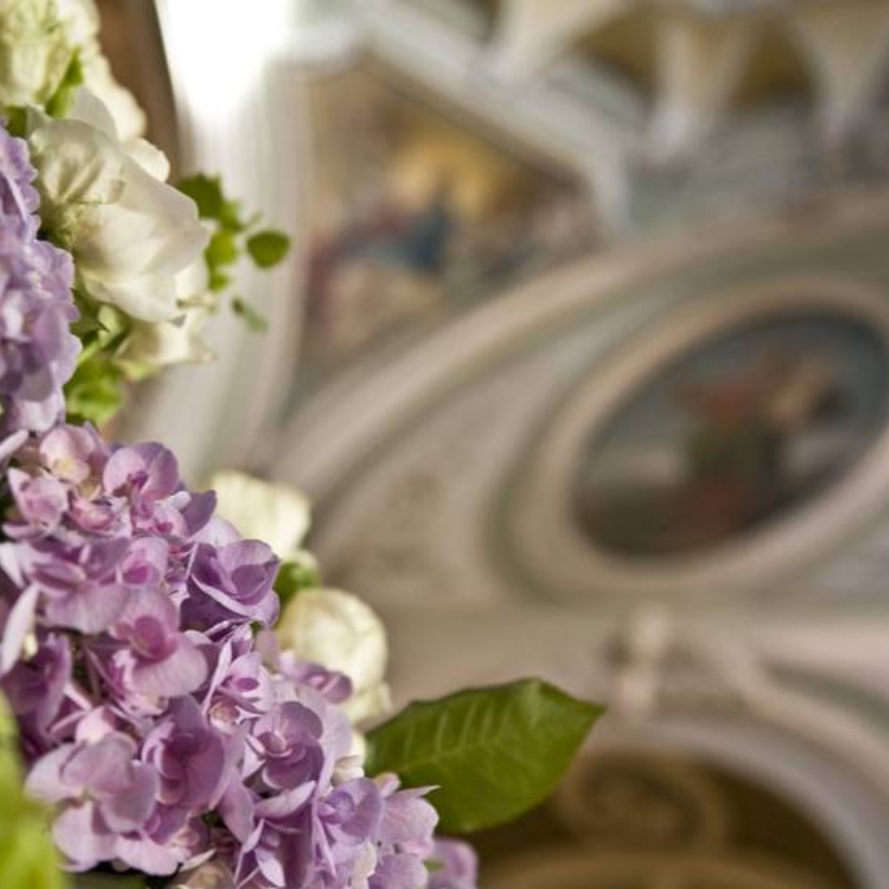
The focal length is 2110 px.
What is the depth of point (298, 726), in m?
0.577
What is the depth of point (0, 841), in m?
0.458
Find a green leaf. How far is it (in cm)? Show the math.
Location: (485, 749)
Endpoints: (368, 771), (601, 712)
Apparent size = √((601 − 368)² + (771 − 712)²) = 240 px
Physical size ≈ 7.6 cm
Depth = focal length × physical size / apparent size = 2110 × 7.6 / 240 = 66.8 cm
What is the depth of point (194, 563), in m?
0.588
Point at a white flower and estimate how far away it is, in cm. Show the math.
Location: (114, 210)
Endpoints: (61, 119), (176, 315)
Apparent size = √((176 − 61)² + (315 − 119)²) = 227 px
Physical size ≈ 6.7 cm
Depth = focal length × physical size / apparent size = 2110 × 6.7 / 227 = 62.3 cm
